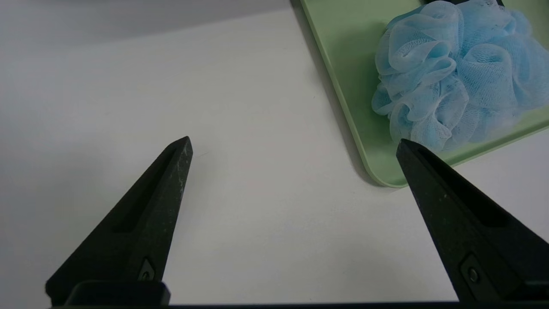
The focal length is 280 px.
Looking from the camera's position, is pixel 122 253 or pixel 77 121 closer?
pixel 122 253

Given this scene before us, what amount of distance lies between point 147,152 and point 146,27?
0.12m

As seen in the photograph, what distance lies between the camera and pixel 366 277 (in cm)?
26.4

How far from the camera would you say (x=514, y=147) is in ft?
1.09

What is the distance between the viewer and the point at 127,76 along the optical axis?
255mm

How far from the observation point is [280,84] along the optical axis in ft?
0.94

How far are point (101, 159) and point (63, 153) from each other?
3.0 centimetres

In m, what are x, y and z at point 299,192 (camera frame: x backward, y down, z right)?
(-0.267, 0.034, 0.025)

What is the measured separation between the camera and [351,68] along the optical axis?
0.30 meters

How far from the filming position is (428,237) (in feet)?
0.94

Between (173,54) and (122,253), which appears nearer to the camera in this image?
(122,253)

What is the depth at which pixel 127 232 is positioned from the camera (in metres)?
0.07

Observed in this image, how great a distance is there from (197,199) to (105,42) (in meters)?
0.17

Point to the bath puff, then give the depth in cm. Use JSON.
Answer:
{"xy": [454, 77], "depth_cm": 21.4}

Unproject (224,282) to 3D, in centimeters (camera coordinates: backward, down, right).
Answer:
(-23.7, 10.8, -4.2)

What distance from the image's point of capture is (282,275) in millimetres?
248

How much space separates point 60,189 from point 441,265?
0.36 metres

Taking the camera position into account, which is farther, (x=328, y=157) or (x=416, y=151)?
(x=328, y=157)
